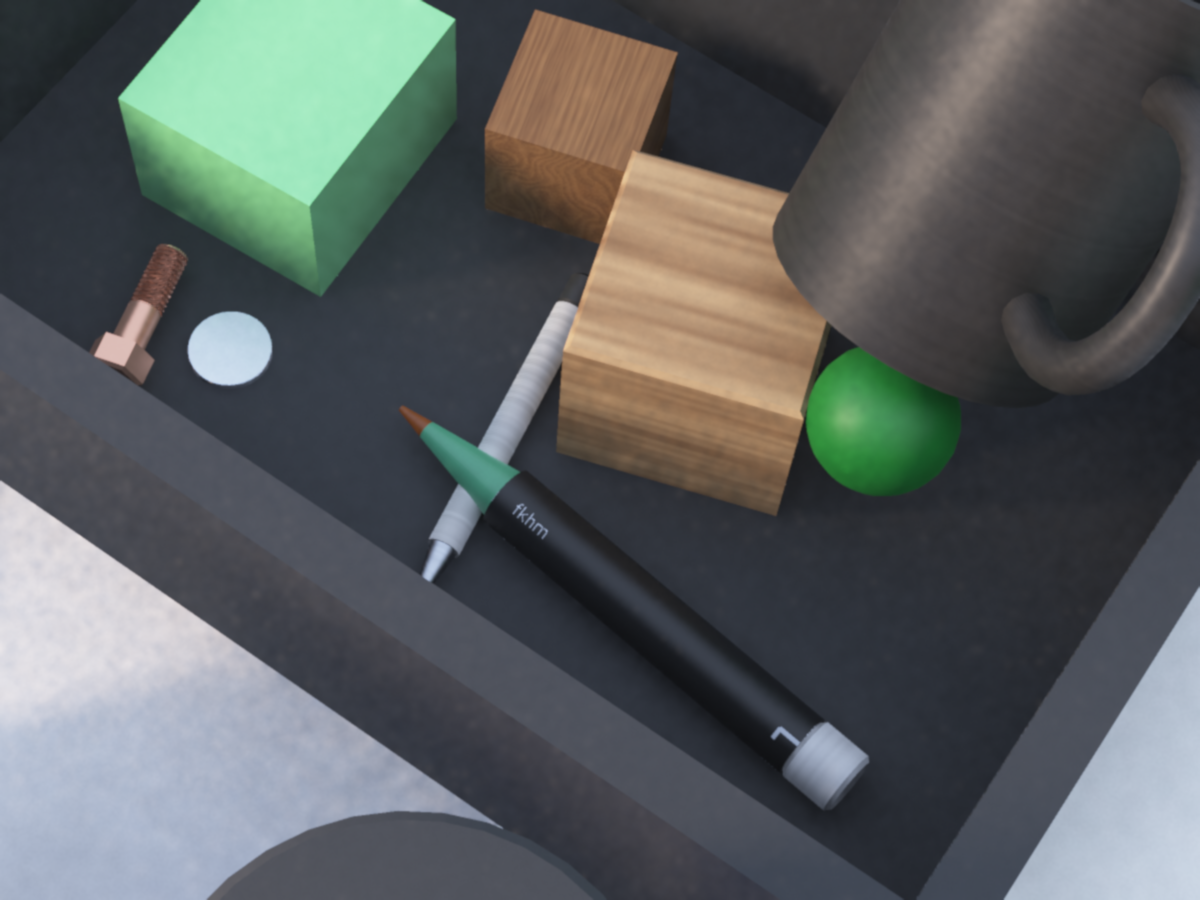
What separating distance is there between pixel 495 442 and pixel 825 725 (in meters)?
0.10

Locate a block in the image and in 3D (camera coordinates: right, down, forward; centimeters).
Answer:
[574, 124], at (-0.6, -7.3, 53.3)

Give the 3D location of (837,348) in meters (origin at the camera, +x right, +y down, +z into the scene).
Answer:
(0.055, -0.024, 0.551)

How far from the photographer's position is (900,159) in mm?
446

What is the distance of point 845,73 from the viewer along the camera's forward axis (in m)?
0.55

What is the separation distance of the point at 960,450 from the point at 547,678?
0.14 meters

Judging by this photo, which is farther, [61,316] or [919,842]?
[61,316]

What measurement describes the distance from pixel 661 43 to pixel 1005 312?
167mm

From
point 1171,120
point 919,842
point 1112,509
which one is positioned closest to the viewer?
point 1171,120

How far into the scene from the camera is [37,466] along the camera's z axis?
500mm

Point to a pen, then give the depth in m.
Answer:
[507,426], 0.530 m

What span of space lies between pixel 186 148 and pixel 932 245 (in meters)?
0.17

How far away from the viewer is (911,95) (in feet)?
1.45

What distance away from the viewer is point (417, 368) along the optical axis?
0.54 m

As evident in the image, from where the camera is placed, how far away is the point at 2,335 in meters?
0.46

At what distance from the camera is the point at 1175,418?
547mm

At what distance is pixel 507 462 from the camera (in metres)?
0.53

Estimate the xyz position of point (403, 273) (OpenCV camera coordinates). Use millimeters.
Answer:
(-46, -41, 554)

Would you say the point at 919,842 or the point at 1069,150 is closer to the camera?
the point at 1069,150
